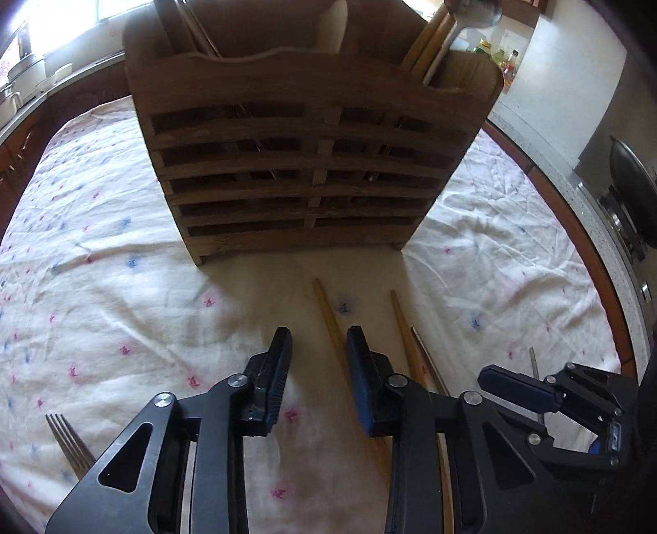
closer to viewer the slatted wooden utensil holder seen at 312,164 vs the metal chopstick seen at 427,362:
The slatted wooden utensil holder
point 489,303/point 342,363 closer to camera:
Point 342,363
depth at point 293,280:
14.5 cm
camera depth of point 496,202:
23.7 cm
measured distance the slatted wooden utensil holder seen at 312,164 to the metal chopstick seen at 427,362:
12.2 cm
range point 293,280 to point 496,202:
25.8 cm
